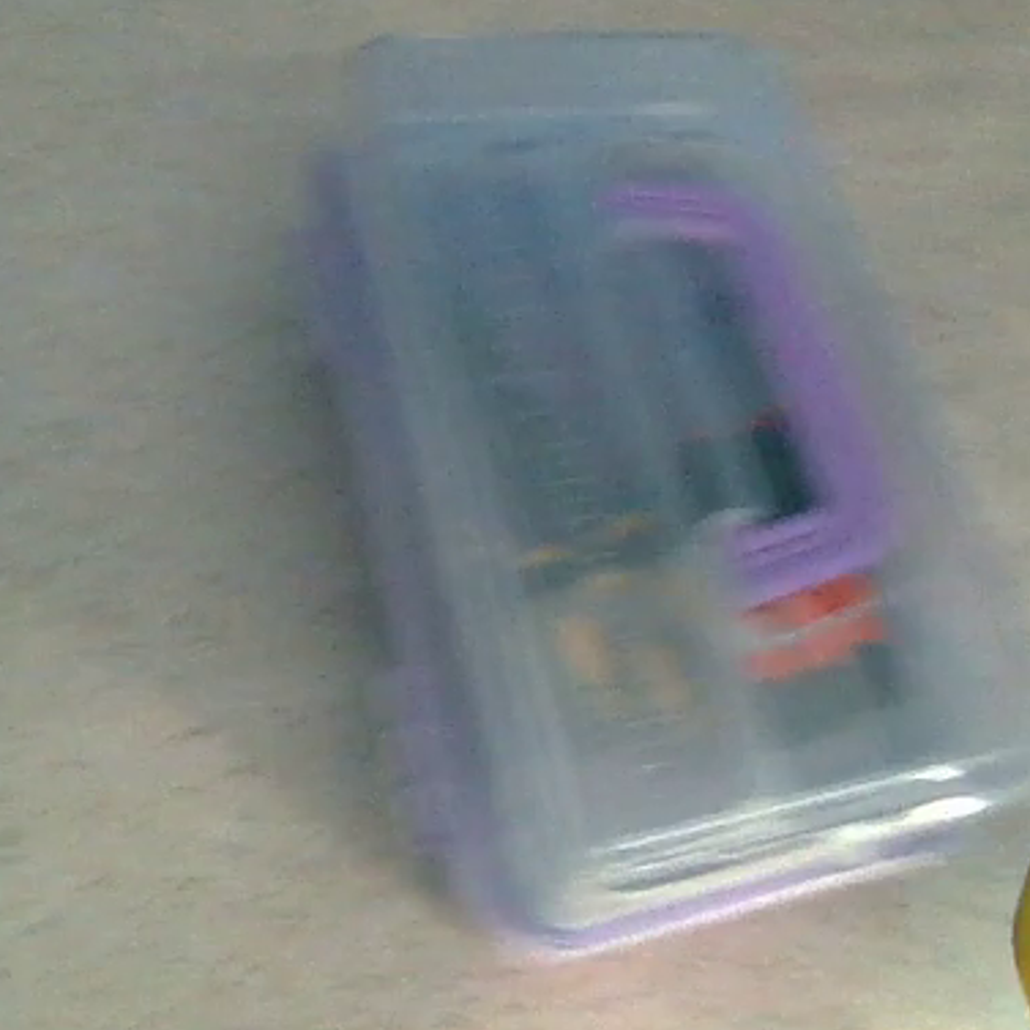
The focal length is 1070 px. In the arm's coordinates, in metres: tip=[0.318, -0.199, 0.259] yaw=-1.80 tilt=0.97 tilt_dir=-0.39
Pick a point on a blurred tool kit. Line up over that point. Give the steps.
Blurred tool kit: at (646, 482)
Where the gripper would land: (292, 1006)
Error right in the image ≈ 0.075 m
Error up in the image ≈ 0.123 m
Image right, in the arm's axes = (cos(yaw), sin(yaw)) = (cos(-1.80), sin(-1.80)) = (-0.227, -0.974)
Image up, in the arm's axes = (-sin(yaw), cos(yaw)) = (0.974, -0.227)
Move = error right · image right + error up · image up = 0.075 · (-0.227, -0.974) + 0.123 · (0.974, -0.227) = (0.103, -0.101) m
Target = tip + move = (0.318, -0.199) + (0.103, -0.101) = (0.421, -0.300) m
Distance to move = √(0.103² + (-0.101)²) = 0.144 m
Lined up to begin with (within 0.02 m)? 0.144 ≥ 0.02, so no
